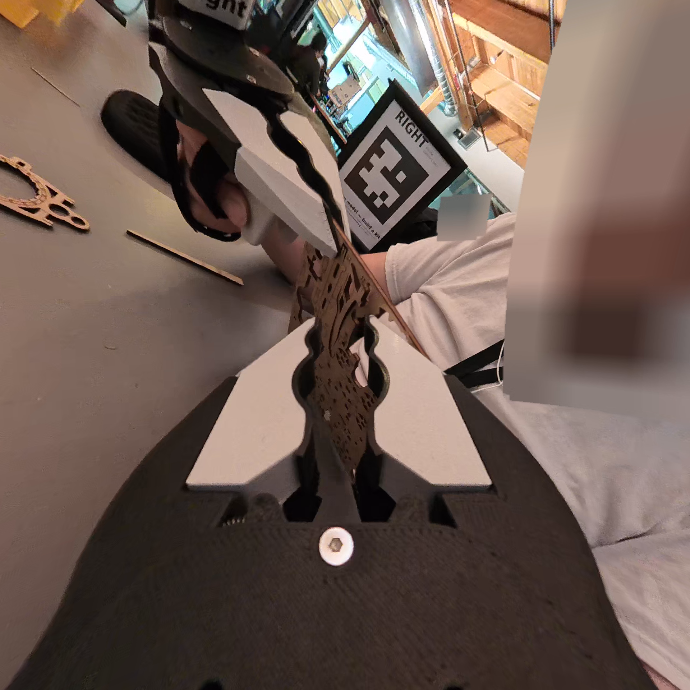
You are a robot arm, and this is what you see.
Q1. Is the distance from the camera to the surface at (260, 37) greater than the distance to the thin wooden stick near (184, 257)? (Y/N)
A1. Y

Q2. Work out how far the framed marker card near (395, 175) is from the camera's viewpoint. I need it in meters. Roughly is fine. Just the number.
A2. 0.70

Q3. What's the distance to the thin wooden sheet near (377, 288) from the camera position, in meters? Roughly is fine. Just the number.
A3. 0.13

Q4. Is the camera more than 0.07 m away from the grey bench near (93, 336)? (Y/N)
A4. Y

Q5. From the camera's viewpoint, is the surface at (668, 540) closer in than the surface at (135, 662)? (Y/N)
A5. N

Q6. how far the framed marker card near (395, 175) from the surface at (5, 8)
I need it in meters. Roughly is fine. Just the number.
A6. 0.63

